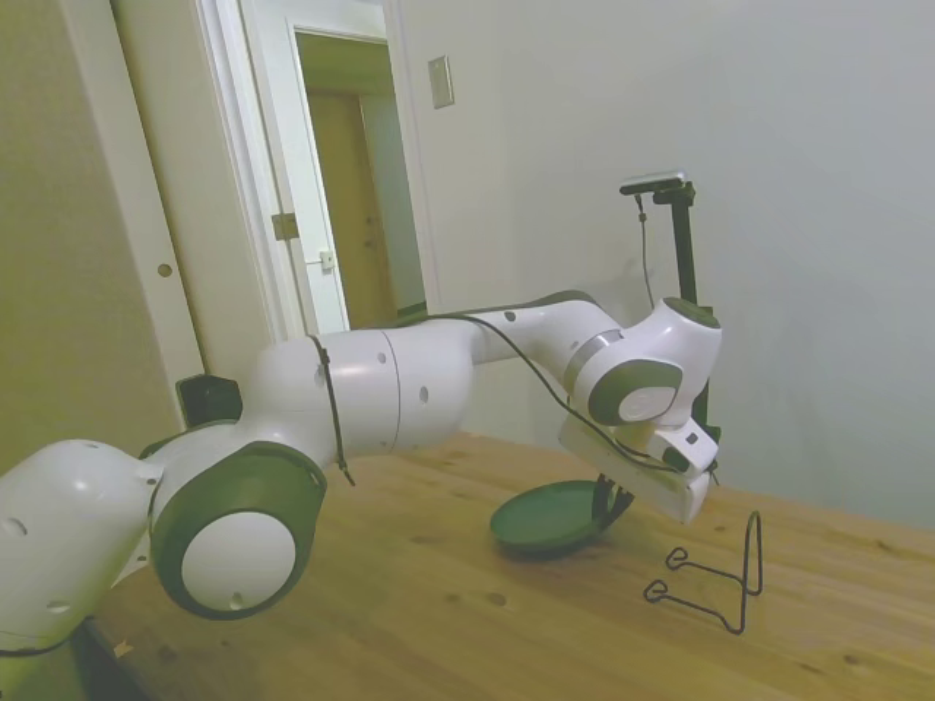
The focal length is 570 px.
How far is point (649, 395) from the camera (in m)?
0.580
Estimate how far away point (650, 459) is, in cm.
69.0
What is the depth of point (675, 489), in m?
0.682
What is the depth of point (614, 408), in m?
0.576
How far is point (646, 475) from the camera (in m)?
0.702
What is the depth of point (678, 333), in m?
0.592
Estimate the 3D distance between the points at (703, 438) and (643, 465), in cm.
7.7
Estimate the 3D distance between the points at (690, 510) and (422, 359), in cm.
40.2
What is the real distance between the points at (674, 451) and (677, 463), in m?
0.015
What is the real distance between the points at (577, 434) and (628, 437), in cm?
9.6
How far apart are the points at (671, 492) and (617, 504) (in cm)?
9.0
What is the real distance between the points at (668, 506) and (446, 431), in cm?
35.5
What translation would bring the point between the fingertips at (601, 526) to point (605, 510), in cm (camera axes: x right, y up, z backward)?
0.2, 2.7, 1.7
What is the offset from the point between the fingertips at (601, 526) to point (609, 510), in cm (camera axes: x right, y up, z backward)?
0.4, 3.1, 3.2
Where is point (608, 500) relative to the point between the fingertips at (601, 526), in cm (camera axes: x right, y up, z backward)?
0.2, 4.5, 3.2
